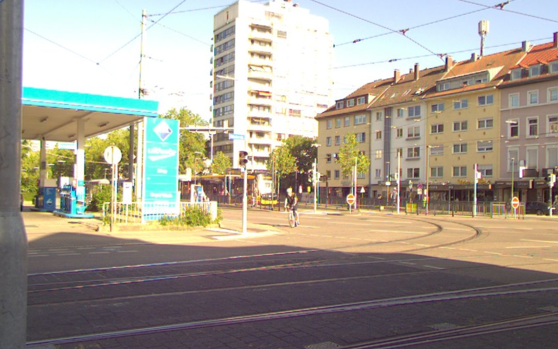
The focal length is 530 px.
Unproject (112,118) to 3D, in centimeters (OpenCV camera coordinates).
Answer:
(-843, -273, 2646)

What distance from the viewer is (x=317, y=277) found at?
832 centimetres

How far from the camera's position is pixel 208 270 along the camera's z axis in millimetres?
8823

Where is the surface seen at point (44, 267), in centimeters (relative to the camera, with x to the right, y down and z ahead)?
(-394, 150, 862)

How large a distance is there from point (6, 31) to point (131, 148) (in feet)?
108

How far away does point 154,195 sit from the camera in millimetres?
19422

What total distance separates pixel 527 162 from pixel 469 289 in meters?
60.8

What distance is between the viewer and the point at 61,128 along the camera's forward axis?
31334mm

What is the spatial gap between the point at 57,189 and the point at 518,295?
23941 mm

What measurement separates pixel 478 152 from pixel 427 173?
309 inches

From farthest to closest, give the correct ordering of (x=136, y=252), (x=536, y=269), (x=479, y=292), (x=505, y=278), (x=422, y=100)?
(x=422, y=100) → (x=136, y=252) → (x=536, y=269) → (x=505, y=278) → (x=479, y=292)

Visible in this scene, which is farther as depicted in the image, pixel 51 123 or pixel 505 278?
pixel 51 123

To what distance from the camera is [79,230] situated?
16.4m

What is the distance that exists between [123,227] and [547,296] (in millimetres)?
13540

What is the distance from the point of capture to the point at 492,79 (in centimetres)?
6608

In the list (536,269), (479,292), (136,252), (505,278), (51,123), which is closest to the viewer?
(479,292)

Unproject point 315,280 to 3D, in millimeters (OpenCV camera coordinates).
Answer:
(534, 1540, 8073)

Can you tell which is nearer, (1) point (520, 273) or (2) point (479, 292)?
(2) point (479, 292)

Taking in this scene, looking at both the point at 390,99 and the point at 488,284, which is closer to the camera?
the point at 488,284

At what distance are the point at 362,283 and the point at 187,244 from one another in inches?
258

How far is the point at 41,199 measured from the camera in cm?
3038

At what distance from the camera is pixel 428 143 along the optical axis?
74.2 metres

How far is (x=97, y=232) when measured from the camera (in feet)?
51.4
